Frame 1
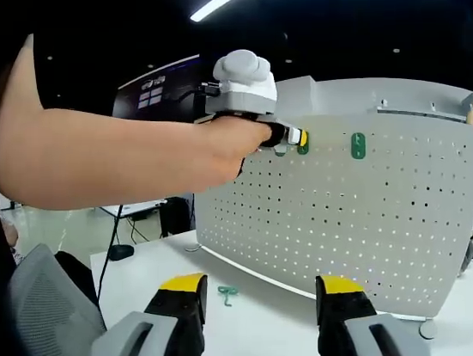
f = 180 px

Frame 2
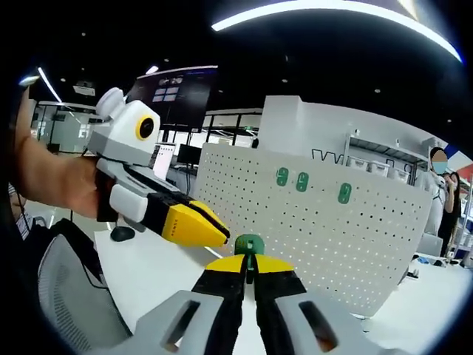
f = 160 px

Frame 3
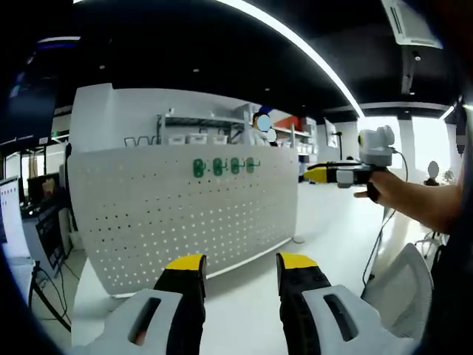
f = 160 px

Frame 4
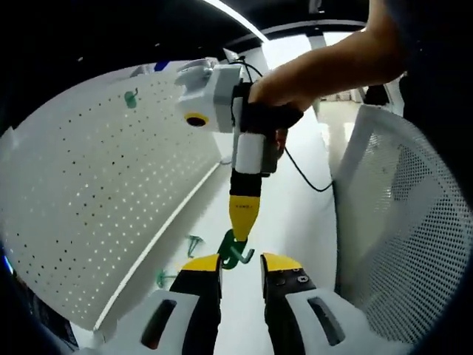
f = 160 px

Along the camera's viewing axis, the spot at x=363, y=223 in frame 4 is sixteen centimetres out.
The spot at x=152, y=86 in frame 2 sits sixty-four centimetres from the camera.
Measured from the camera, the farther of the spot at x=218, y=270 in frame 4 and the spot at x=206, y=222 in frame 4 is the spot at x=206, y=222 in frame 4.
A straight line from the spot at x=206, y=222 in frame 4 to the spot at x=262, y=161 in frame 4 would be twenty-five centimetres long.
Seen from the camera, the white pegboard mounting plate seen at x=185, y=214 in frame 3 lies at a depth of thirty-five centimetres.
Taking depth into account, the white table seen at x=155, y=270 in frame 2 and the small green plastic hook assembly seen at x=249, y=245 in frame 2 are thirty-eight centimetres apart.
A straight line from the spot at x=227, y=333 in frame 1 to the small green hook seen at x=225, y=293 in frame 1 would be twelve centimetres long.
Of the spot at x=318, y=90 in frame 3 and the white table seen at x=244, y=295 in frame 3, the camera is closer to the white table seen at x=244, y=295 in frame 3.
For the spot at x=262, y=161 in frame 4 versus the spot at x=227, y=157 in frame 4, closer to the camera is the spot at x=262, y=161 in frame 4.
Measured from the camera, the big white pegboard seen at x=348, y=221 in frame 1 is twenty-six centimetres away.
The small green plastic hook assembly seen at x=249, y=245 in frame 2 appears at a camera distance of twelve centimetres.
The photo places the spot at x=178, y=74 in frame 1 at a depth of sixty-nine centimetres.
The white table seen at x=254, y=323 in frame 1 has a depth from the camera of twenty-five centimetres.
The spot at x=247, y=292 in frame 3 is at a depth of thirty-four centimetres.
